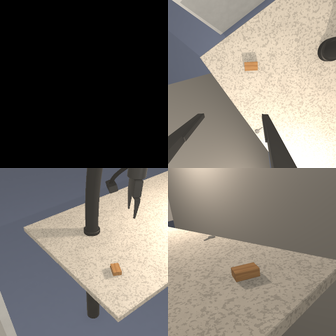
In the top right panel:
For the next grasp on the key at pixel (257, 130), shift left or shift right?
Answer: The key at pixel (257, 130)? right.
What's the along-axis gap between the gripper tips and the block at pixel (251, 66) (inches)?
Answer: About 10.7 inches, forward only.
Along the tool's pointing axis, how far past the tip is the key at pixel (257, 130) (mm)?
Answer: Around 268 millimeters forward.
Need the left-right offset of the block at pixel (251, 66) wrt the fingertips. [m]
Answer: 0.019 meters to the right, more or less.
